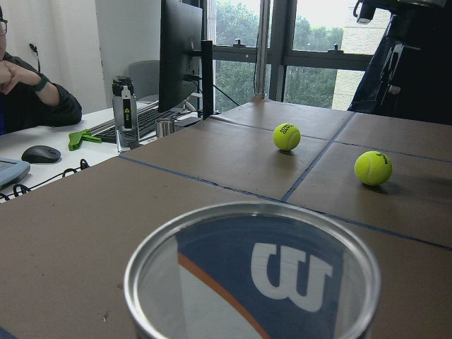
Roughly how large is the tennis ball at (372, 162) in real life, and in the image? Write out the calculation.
True size ≈ 6.5 cm
Edge pixels: (372, 151), (372, 185)
Apparent size = 185 − 151 = 34 px
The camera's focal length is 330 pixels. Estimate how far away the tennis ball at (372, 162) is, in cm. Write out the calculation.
Distance = focal length × true size ÷ apparent size = 330 × 6.5 ÷ 34 = 63.1 cm
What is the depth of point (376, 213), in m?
0.552
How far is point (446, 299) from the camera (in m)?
0.378
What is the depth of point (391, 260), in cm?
44.0
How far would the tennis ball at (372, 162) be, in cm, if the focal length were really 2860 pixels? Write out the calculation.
Distance = focal length × true size ÷ apparent size = 2860 × 6.5 ÷ 34 = 546.8 cm
